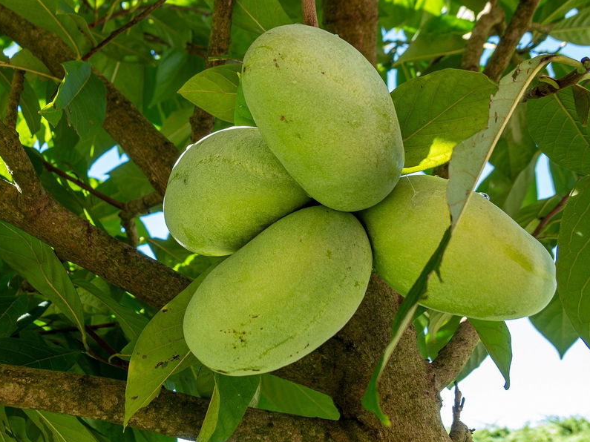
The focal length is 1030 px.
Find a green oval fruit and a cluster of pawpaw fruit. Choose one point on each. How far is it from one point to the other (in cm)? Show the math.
Green oval fruit: pixel (470, 256), depth ~ 45.6 cm
Cluster of pawpaw fruit: pixel (327, 213), depth ~ 47.8 cm
Difference in the image plane ~ 6.3 cm
Depth difference = 47.8 - 45.6 = 2.2 cm
Distance = sqrt(difference in the image plane**2 + depth difference**2) = sqrt(6.3**2 + 2.2**2) = 6.7 cm
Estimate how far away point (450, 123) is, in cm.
50.8
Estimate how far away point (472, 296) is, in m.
0.461
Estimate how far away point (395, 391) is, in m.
0.659
